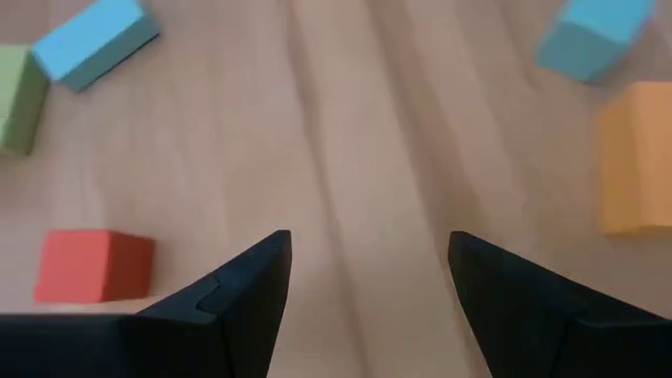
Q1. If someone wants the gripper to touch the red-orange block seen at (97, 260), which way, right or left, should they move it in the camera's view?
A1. left

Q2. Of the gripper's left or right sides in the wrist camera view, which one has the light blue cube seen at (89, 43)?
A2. left

